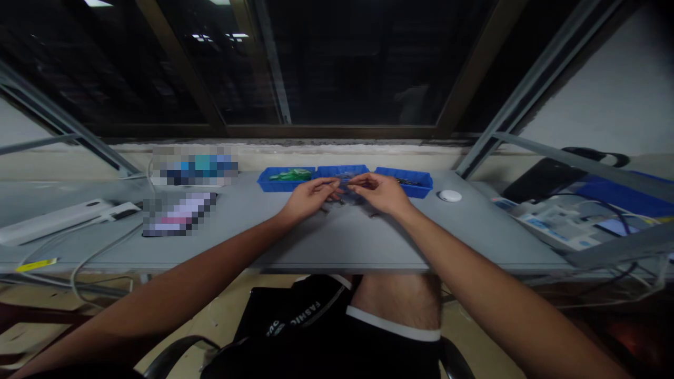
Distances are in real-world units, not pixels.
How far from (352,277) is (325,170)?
1.336ft

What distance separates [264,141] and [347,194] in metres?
0.36

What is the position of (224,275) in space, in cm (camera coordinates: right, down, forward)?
(-16.6, 16.7, 24.6)

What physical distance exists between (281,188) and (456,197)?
0.46m

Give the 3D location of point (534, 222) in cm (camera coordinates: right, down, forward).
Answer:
(49.9, 10.5, 41.6)

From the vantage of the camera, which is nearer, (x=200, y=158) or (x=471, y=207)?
(x=471, y=207)

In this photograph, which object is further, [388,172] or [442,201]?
[388,172]

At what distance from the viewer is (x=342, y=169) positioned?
50.9 cm

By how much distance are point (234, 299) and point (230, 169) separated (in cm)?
100.9

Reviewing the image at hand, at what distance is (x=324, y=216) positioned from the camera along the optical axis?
0.38 m

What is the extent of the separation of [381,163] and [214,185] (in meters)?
0.54

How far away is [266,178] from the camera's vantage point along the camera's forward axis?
17.97 inches

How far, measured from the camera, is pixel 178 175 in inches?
17.89

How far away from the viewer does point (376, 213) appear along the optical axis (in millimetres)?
387

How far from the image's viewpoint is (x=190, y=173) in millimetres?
475

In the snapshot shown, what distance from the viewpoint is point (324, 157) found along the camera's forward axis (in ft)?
1.88

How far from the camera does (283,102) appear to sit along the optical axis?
49.8 cm

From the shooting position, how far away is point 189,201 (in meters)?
0.42

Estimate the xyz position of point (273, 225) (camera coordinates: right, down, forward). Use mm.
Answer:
(-109, 80, 289)

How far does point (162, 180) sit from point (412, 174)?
679 millimetres
